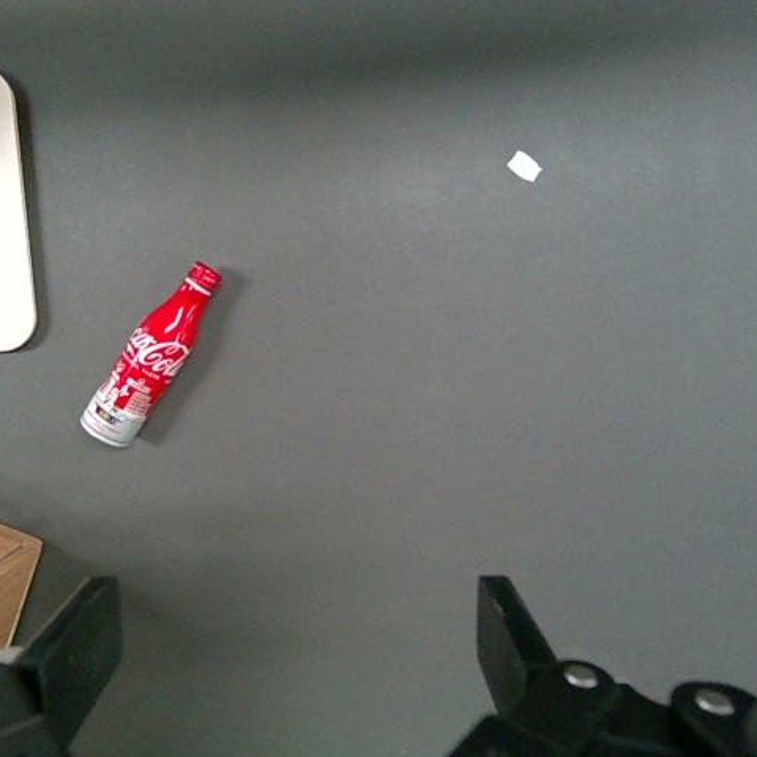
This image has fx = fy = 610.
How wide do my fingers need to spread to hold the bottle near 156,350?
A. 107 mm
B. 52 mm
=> B
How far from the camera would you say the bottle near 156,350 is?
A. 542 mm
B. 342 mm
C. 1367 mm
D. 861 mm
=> A
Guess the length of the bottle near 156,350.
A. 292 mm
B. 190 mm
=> B
